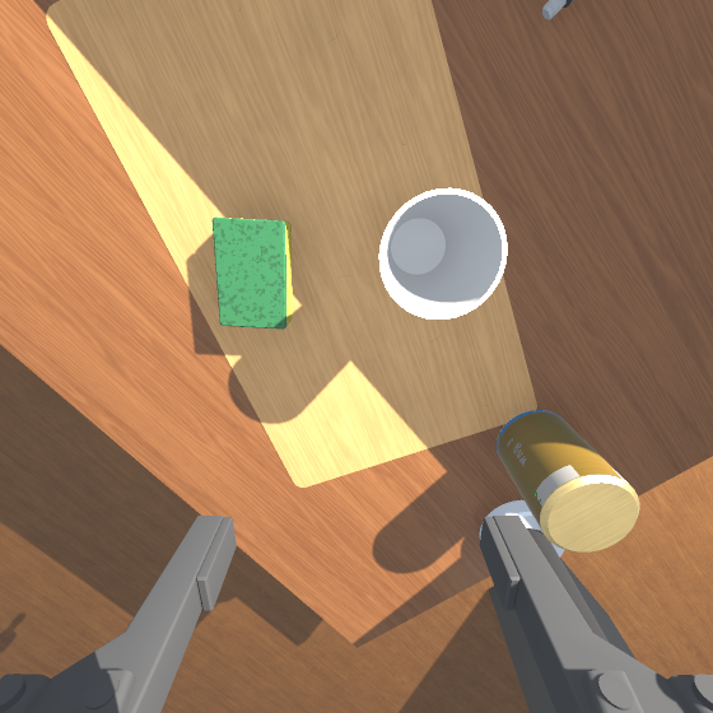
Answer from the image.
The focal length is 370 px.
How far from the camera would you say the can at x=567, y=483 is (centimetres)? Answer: 27.8 cm
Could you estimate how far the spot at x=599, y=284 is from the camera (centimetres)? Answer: 33.4 cm
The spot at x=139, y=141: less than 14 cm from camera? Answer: No
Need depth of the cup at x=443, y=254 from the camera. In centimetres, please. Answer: 32.3 cm
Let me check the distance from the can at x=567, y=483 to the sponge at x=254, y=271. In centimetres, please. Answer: 29.2 cm
